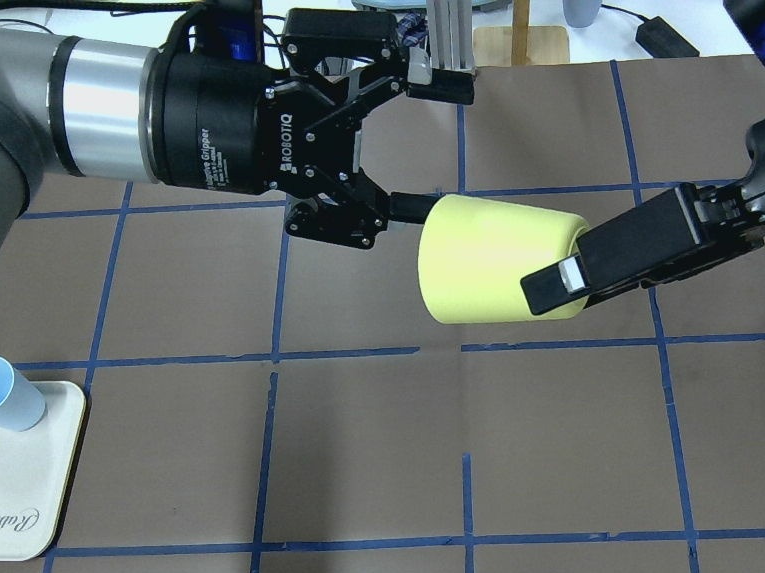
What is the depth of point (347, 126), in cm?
39.2
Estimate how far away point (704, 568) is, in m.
0.76
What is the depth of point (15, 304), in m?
0.95
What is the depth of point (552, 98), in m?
1.04
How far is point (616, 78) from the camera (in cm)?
104.8
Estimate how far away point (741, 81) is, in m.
1.04
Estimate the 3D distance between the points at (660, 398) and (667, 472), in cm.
9.1
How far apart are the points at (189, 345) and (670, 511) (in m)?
0.63
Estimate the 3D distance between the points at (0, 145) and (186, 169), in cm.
8.7
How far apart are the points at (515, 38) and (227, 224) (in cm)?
55.5
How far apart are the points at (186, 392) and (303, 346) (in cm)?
15.5
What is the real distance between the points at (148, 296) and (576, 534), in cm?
63.7
